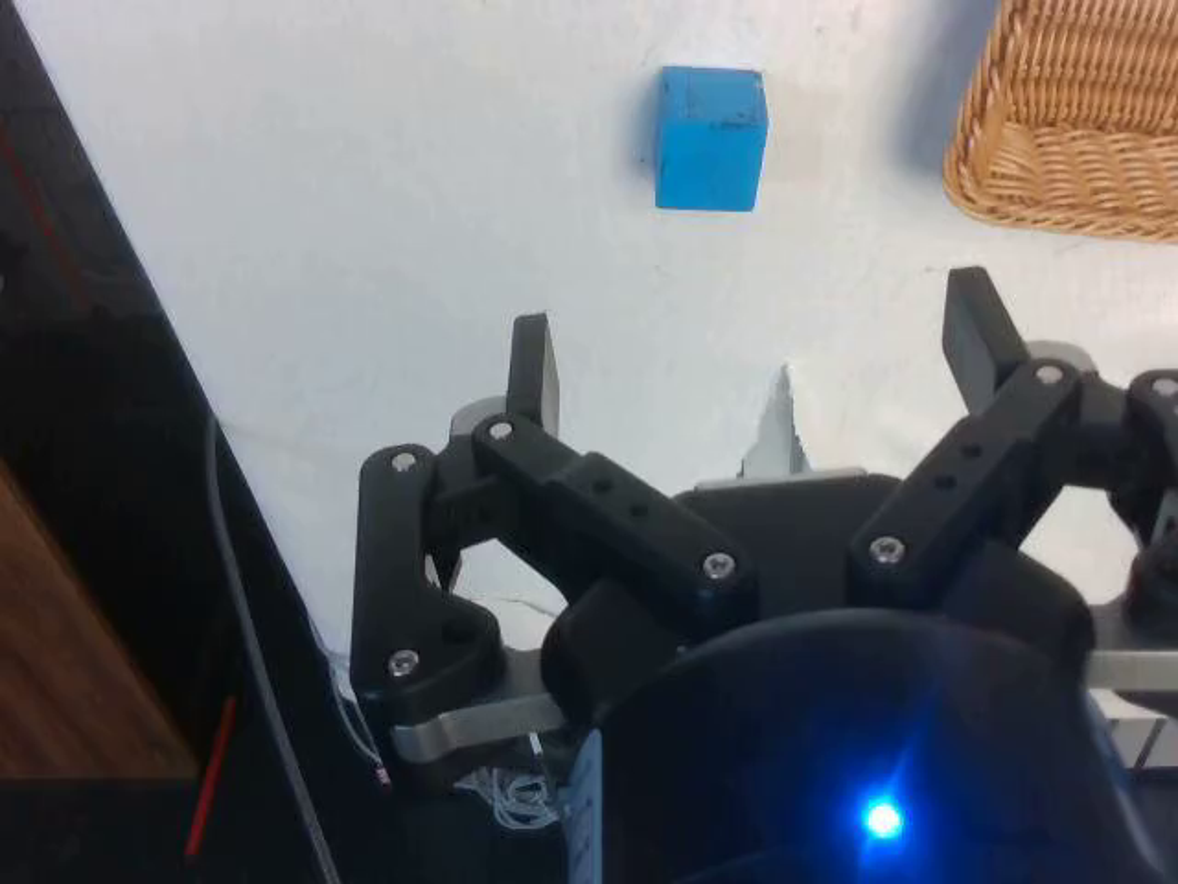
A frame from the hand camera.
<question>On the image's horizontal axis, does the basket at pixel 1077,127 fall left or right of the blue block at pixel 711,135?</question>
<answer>right</answer>
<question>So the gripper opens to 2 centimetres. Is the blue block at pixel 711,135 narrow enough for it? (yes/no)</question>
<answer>no</answer>
